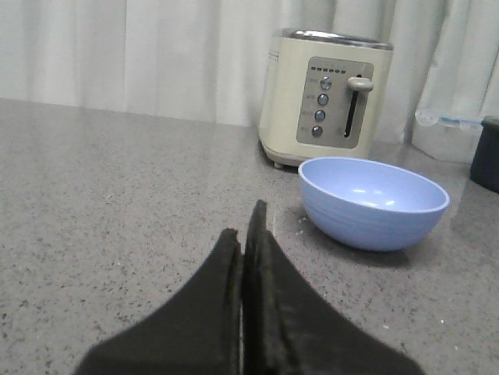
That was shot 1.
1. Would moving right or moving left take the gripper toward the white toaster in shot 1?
right
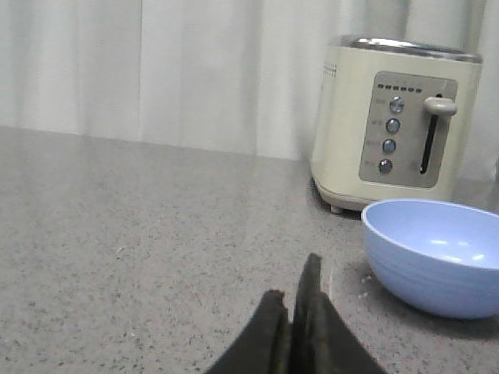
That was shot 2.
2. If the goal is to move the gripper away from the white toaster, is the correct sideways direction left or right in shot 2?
left
